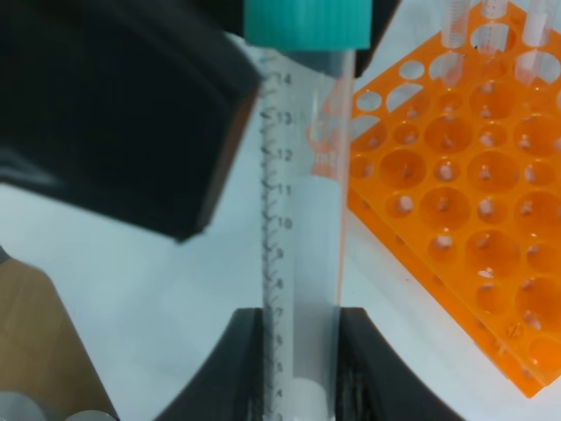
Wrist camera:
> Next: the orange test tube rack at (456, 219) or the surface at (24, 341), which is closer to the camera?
orange test tube rack at (456, 219)
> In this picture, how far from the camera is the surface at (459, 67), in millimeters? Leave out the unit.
346
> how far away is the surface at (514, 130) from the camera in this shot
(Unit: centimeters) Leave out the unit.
32.7
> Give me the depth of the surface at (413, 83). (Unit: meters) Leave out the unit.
0.344
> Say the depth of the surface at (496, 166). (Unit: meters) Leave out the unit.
0.324
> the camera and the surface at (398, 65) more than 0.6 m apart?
No
